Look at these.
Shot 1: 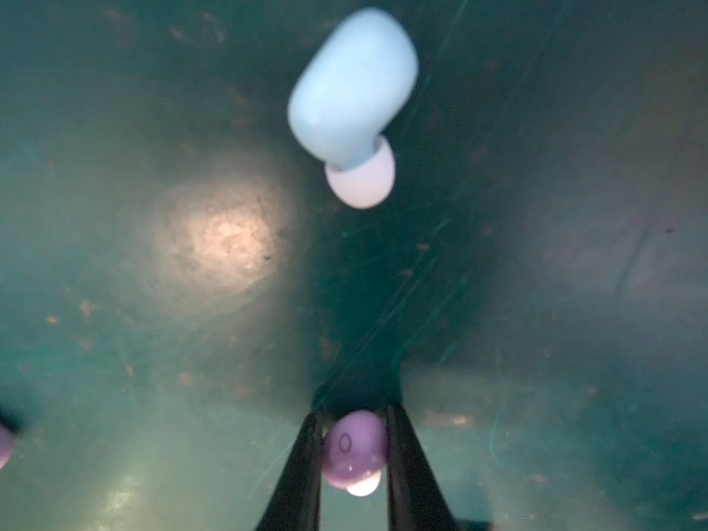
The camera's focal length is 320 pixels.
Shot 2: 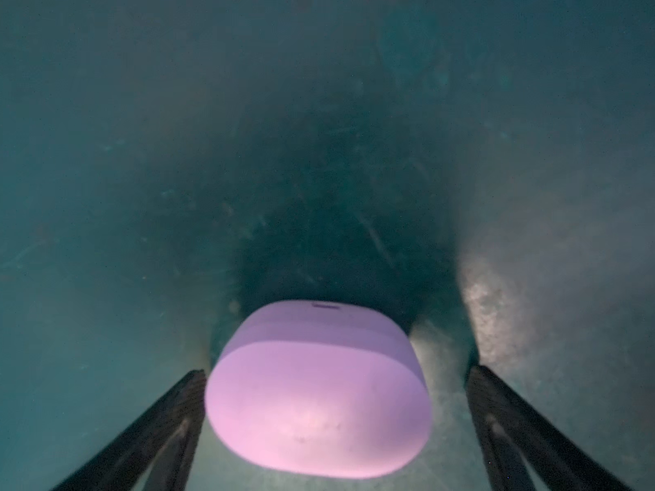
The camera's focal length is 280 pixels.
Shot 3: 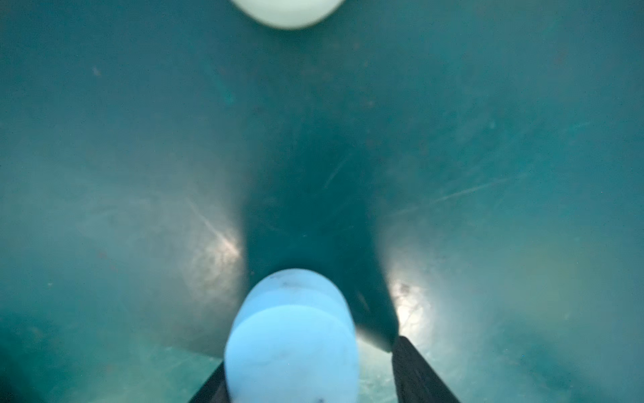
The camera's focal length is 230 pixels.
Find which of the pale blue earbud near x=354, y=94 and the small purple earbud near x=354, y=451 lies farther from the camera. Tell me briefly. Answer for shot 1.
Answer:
The farther one is the small purple earbud.
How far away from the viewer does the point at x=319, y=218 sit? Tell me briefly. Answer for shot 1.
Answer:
It's 6.8 centimetres away.
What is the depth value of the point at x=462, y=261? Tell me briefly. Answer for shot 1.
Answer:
Roughly 7.3 centimetres from the viewpoint.
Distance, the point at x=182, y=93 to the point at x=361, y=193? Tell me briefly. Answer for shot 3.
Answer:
My estimate is 5.9 centimetres.
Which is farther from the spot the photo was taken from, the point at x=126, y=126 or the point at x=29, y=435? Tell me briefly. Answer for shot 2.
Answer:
The point at x=29, y=435 lies farther out.
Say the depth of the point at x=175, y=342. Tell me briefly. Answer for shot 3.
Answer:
It's about 9.1 centimetres away.
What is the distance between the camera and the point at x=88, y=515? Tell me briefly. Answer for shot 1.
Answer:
Estimated at 12.7 centimetres.
